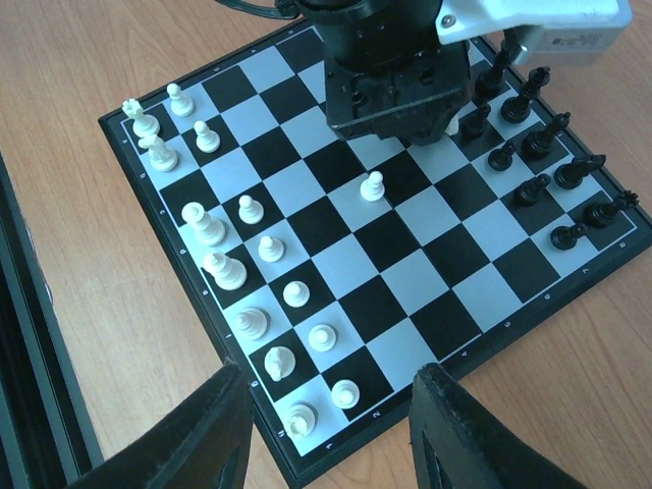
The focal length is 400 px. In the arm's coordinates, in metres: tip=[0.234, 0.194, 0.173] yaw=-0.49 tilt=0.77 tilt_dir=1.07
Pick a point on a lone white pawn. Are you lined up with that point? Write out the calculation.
Lone white pawn: at (373, 186)
Going straight down, the gripper lands at: (329, 379)
Gap right in the image ≈ 0.027 m
Gap up in the image ≈ 0.117 m
Image right, in the arm's axes = (cos(yaw), sin(yaw)) = (cos(-0.49), sin(-0.49)) = (0.882, -0.471)
Image up, in the arm's axes = (-sin(yaw), cos(yaw)) = (0.471, 0.882)
Move = gap right · image right + gap up · image up = 0.027 · (0.882, -0.471) + 0.117 · (0.471, 0.882) = (0.079, 0.090) m
Target = tip + move = (0.234, 0.194) + (0.079, 0.090) = (0.313, 0.284) m
Distance to move = √(0.079² + 0.090²) = 0.120 m
Lined up (within 0.02 m)? 0.120 ≥ 0.02, so no
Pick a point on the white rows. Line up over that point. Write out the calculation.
White rows: at (208, 228)
Going straight down, the gripper lands at: (329, 379)
Gap right in the image ≈ -0.074 m
Gap up in the image ≈ 0.086 m
Image right, in the arm's axes = (cos(yaw), sin(yaw)) = (cos(-0.49), sin(-0.49)) = (0.882, -0.471)
Image up, in the arm's axes = (-sin(yaw), cos(yaw)) = (0.471, 0.882)
Move = gap right · image right + gap up · image up = -0.074 · (0.882, -0.471) + 0.086 · (0.471, 0.882) = (-0.025, 0.111) m
Target = tip + move = (0.234, 0.194) + (-0.025, 0.111) = (0.209, 0.305) m
Distance to move = √((-0.025)² + 0.111²) = 0.114 m
Lined up before the move (within 0.02 m)? 0.114 ≥ 0.02, so no
